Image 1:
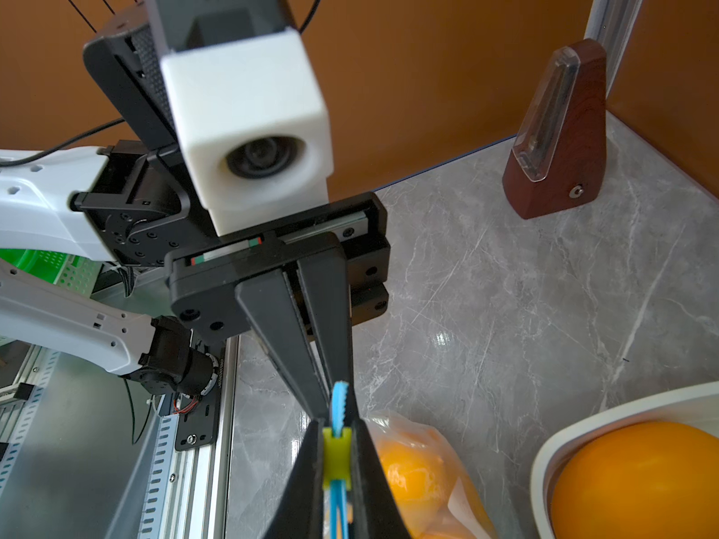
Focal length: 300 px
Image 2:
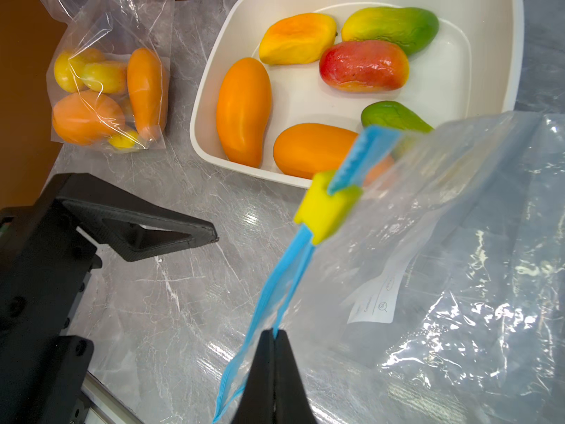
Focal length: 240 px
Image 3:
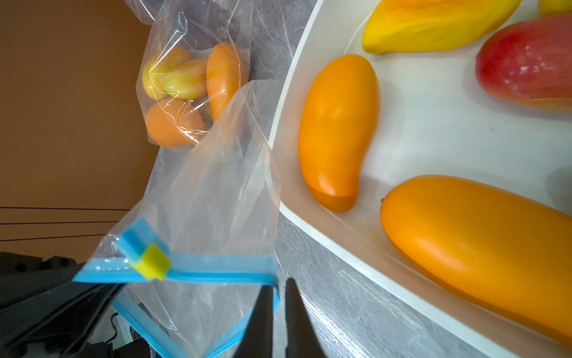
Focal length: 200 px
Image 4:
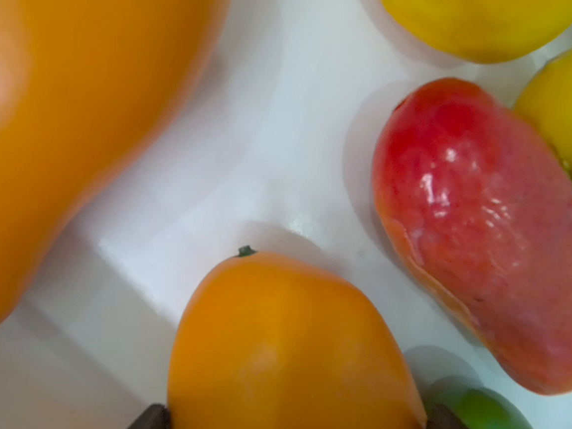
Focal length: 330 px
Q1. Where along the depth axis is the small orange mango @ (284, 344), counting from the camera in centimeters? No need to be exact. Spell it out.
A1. Eight centimetres.

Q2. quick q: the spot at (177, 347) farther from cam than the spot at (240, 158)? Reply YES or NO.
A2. NO.

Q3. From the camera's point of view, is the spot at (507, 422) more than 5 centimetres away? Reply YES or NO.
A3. YES.

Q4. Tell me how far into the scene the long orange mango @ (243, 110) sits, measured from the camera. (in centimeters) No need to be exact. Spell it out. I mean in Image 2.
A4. Thirty-four centimetres.

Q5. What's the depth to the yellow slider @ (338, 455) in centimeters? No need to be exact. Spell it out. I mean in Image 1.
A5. Nine centimetres.

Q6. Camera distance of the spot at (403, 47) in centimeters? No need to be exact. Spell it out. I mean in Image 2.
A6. Thirty-two centimetres.

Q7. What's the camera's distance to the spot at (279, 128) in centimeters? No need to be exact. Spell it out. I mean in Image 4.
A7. Thirteen centimetres.

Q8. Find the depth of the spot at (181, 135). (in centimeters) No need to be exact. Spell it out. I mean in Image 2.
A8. Forty-four centimetres.

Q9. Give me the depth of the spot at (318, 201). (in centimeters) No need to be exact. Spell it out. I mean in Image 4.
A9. Fourteen centimetres.

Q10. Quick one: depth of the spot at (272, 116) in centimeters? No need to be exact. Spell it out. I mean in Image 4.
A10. Thirteen centimetres.

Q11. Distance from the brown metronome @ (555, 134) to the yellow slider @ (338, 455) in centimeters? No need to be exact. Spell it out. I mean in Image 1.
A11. Forty-four centimetres.

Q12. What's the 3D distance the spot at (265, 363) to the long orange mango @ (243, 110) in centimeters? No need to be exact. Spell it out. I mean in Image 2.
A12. Thirty-two centimetres.

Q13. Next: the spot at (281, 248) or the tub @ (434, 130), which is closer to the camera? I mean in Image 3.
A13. The tub @ (434, 130).

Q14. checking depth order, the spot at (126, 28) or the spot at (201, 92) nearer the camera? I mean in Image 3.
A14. The spot at (201, 92).

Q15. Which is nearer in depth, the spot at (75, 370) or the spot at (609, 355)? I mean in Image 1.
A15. The spot at (609, 355).

